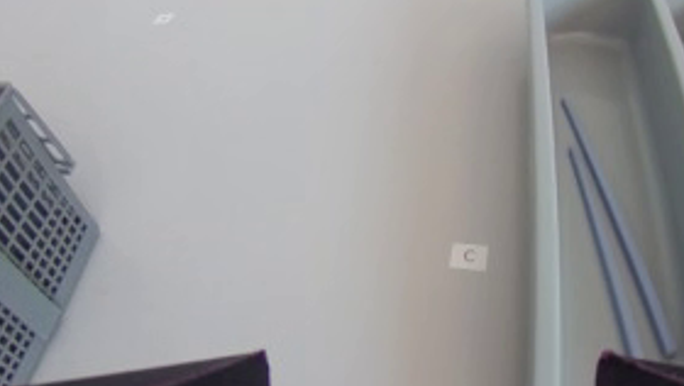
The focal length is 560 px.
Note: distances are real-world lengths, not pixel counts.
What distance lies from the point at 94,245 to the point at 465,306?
0.222 m

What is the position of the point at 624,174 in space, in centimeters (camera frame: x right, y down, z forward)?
(16.0, -1.2, 28.8)

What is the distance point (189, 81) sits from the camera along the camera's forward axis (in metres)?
0.415

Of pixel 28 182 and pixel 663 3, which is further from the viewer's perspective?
pixel 663 3

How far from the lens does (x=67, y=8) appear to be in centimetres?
57.1

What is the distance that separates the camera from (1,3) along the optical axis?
659 millimetres

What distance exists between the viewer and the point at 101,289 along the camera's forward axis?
300mm

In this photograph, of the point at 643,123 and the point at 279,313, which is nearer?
the point at 279,313

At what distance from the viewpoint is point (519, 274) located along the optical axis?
260mm

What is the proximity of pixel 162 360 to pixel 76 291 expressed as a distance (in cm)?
8.2

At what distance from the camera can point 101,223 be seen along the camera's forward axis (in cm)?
33.3

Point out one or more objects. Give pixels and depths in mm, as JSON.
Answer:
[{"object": "grey organizer", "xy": [541, 301], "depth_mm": 202}]

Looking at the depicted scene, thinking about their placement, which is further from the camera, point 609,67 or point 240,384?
point 609,67

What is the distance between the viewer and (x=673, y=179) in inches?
10.05

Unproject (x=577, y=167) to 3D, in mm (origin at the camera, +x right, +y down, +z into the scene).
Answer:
(133, -16, 296)

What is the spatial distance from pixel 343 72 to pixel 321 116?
4.7 cm

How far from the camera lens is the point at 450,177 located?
308 millimetres

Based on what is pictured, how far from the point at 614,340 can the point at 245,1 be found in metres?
0.414
